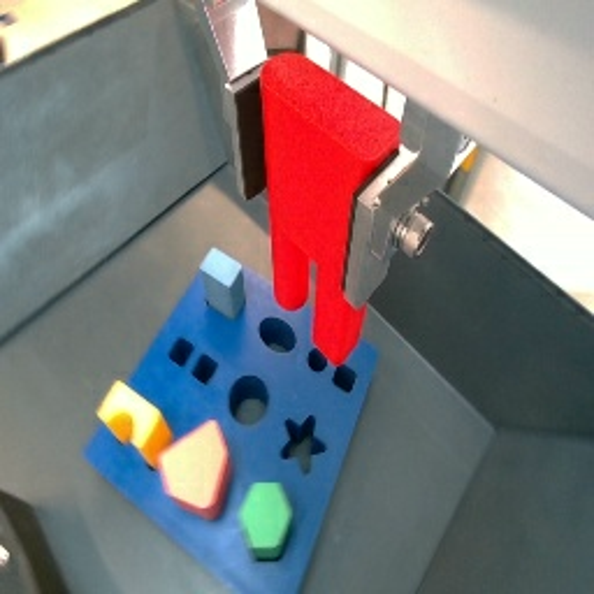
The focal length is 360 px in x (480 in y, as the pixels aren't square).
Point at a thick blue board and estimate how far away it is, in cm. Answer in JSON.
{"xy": [165, 379], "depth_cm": 39.0}
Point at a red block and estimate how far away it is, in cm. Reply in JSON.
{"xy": [326, 140], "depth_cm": 11.5}
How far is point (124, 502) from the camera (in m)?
0.38
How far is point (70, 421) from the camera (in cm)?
41.8
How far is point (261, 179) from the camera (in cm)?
16.2
